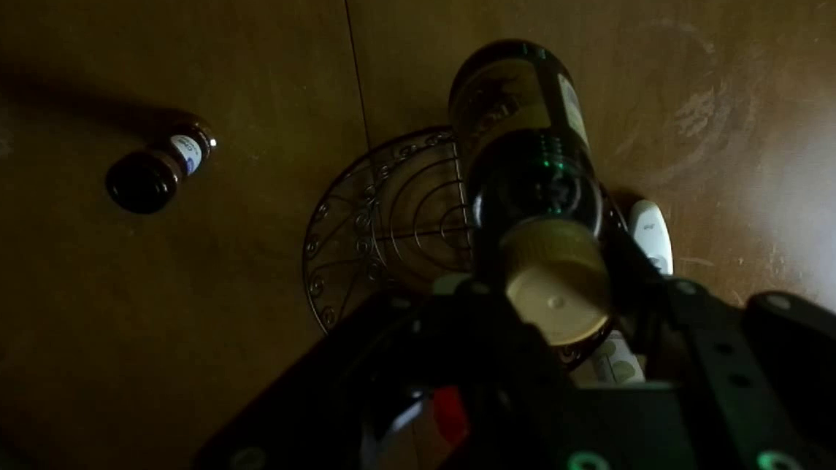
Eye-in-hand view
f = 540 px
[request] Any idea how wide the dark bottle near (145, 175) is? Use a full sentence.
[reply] A grasp on the dark bottle near (145, 175) requires a jaw opening of about 4 centimetres.
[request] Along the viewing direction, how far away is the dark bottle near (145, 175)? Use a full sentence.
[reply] The picture puts the dark bottle near (145, 175) at a depth of 44 centimetres.
